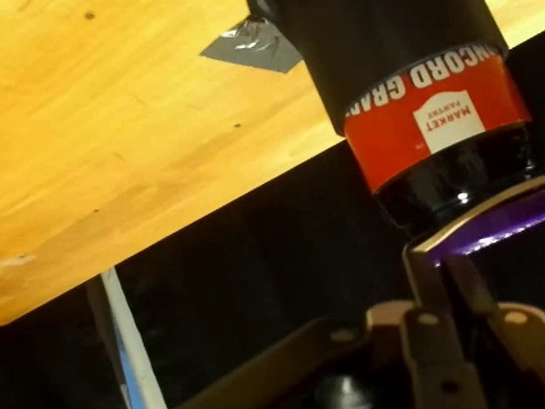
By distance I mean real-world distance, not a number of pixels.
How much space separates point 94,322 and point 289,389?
0.925 meters

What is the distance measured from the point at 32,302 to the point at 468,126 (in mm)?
623

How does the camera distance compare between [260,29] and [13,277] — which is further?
[13,277]

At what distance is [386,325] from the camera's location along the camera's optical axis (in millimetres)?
128

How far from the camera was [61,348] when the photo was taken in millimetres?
916

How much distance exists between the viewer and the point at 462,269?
155mm

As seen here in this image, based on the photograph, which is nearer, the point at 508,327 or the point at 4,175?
the point at 508,327

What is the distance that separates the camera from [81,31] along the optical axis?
0.817ft

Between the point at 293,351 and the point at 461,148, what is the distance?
0.446 feet

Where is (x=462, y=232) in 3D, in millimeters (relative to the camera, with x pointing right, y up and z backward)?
(69, -10, -216)

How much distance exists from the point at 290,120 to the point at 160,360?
0.630 metres

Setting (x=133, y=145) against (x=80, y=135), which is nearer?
(x=80, y=135)

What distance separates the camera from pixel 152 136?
15.05 inches

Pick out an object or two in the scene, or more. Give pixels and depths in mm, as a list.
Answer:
- tan strip [508, 195]: 222 mm

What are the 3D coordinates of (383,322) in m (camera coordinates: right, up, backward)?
(0.024, -0.025, -0.128)

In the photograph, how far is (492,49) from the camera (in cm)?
23.9

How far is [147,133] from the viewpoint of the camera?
37.3 centimetres

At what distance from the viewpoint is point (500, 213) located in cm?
22.0
